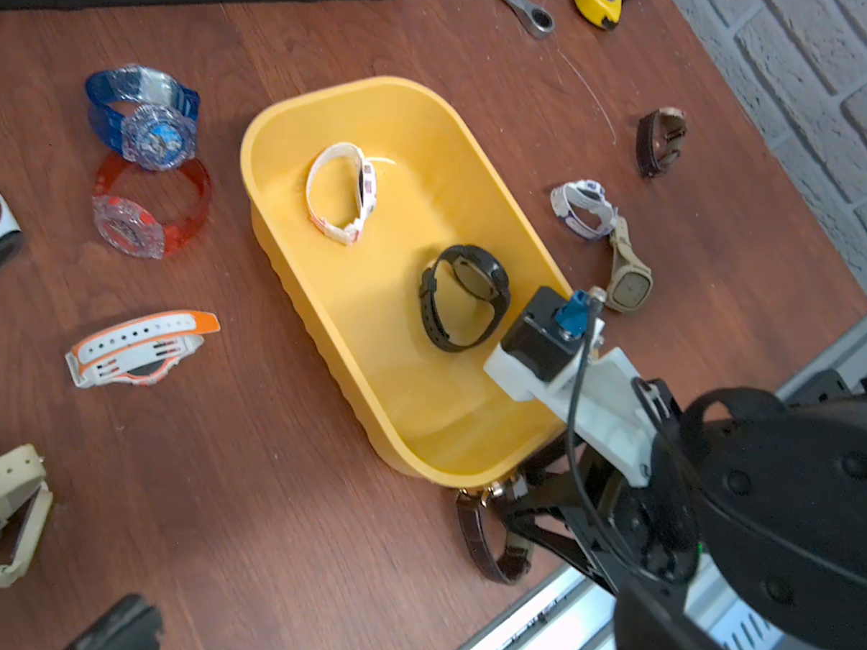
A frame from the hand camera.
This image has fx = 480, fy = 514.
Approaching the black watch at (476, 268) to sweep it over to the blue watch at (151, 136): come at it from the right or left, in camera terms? Right
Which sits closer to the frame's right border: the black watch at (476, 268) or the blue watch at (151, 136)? The black watch
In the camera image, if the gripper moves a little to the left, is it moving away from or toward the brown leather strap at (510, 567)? Away from
